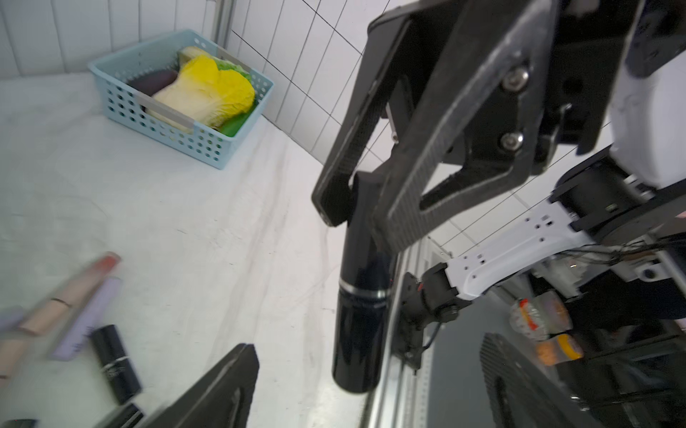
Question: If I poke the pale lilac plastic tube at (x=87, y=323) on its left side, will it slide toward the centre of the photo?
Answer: yes

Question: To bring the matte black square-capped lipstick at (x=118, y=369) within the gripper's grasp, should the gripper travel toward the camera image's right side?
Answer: no

